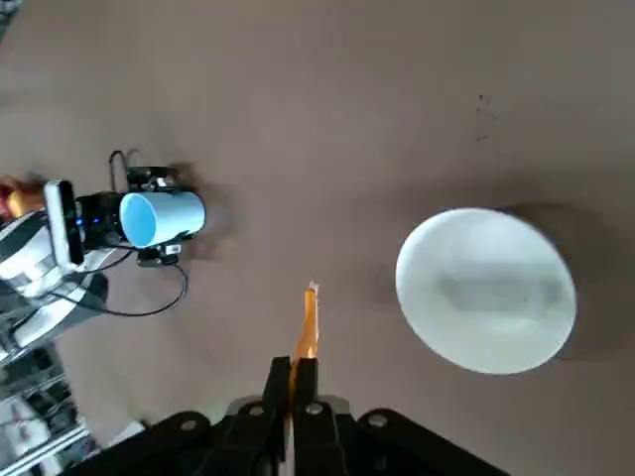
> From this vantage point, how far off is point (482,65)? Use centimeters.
approx. 26.4cm
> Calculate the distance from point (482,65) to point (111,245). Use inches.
approx. 19.5in
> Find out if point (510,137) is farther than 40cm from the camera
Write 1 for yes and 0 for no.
0
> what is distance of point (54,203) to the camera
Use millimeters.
approx. 499mm
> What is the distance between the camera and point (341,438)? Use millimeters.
approx. 95mm
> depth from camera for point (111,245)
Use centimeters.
approx. 52.8cm
